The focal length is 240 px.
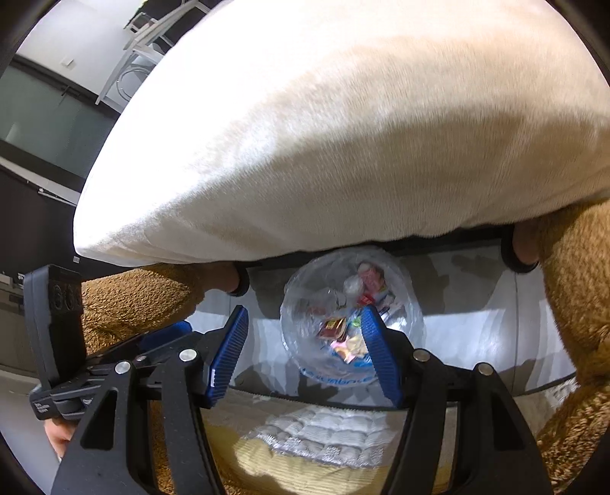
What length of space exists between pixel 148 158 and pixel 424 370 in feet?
0.838

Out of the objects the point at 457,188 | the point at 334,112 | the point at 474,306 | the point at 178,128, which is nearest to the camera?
the point at 334,112

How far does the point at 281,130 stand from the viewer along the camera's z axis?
11.2 cm

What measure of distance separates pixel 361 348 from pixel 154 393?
18.13 inches

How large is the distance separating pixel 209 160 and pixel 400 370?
0.156m

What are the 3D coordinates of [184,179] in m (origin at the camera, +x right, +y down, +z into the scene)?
(-0.088, -0.055, 0.153)

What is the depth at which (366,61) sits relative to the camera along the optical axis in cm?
8.0

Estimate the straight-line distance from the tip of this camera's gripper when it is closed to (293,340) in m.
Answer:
0.326

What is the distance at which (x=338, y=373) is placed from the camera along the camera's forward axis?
39.2cm

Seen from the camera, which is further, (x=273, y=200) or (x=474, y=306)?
(x=474, y=306)

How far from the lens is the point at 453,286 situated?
414mm

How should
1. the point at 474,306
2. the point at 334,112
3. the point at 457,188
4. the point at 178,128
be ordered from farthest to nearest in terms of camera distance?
the point at 474,306 → the point at 178,128 → the point at 457,188 → the point at 334,112

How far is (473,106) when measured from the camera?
0.229ft

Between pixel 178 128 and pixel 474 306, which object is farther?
pixel 474 306

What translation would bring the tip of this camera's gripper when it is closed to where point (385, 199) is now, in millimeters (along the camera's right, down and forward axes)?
(55, -72, 18)

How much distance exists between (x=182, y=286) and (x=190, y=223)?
0.265 m

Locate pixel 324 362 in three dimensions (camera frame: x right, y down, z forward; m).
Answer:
(0.045, 0.221, 0.434)

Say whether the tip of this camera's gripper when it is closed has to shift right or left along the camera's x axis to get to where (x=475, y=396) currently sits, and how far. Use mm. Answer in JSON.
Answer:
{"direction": "right", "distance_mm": 54}

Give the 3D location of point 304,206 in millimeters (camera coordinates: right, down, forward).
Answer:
(2, -33, 164)

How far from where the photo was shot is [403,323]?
42.9 centimetres

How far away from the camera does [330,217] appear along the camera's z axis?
0.583 ft

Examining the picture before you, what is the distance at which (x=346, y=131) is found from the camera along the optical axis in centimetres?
10.2

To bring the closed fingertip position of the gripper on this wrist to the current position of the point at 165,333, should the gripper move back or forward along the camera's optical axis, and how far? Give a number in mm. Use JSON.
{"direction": "forward", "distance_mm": 65}

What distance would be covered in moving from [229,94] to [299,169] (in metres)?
0.072

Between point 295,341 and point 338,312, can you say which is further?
point 338,312

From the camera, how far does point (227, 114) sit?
0.403ft

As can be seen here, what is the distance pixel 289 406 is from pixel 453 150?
471mm
